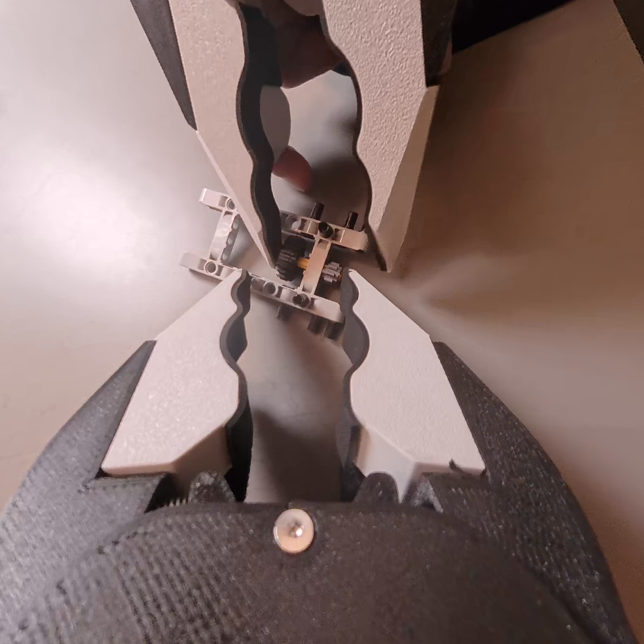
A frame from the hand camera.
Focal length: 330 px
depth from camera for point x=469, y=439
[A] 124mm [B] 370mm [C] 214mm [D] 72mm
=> D
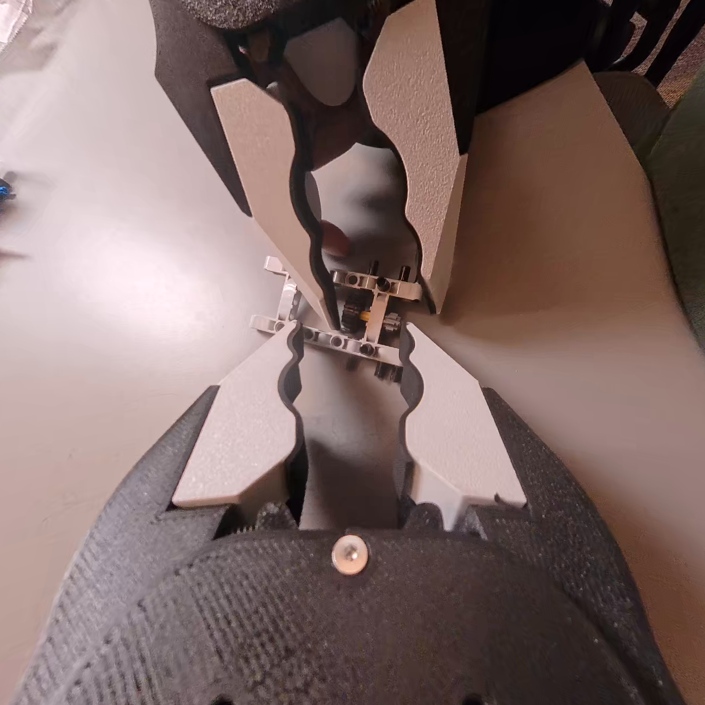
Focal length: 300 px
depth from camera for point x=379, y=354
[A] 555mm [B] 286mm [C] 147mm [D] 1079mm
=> C
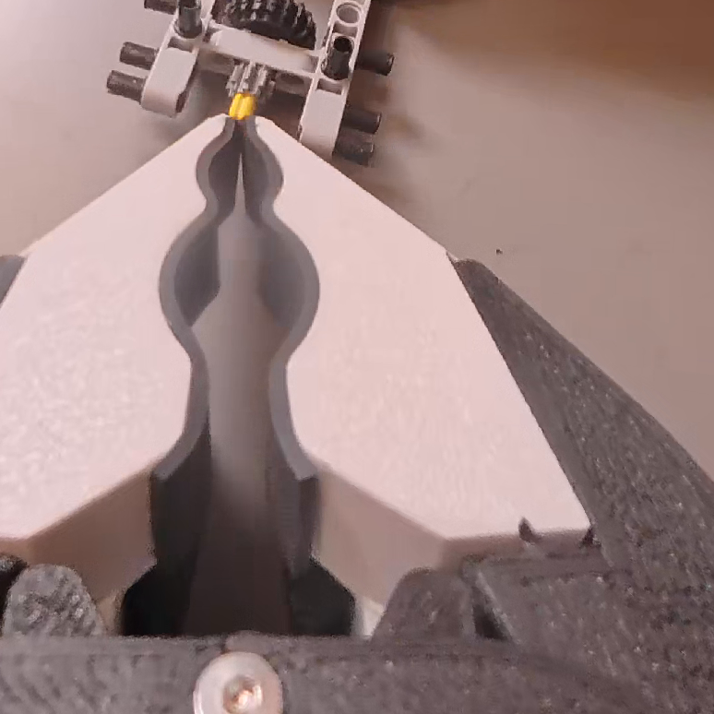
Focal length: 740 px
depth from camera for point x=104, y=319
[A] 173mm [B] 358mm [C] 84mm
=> C
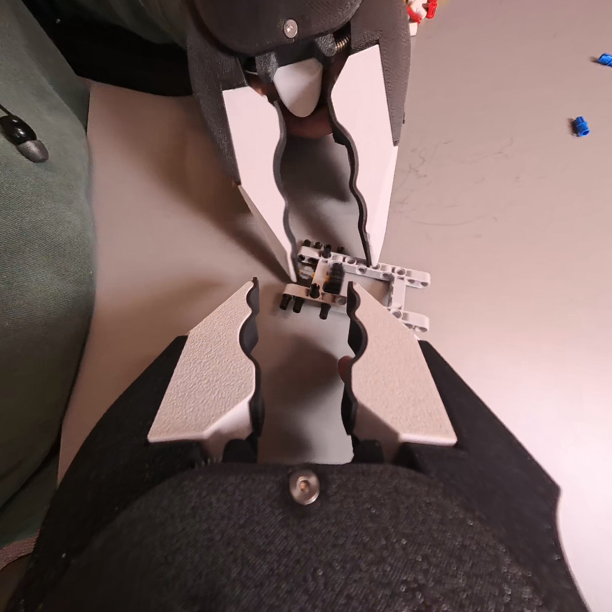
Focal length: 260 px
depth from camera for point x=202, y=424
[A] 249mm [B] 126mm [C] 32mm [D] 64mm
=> D
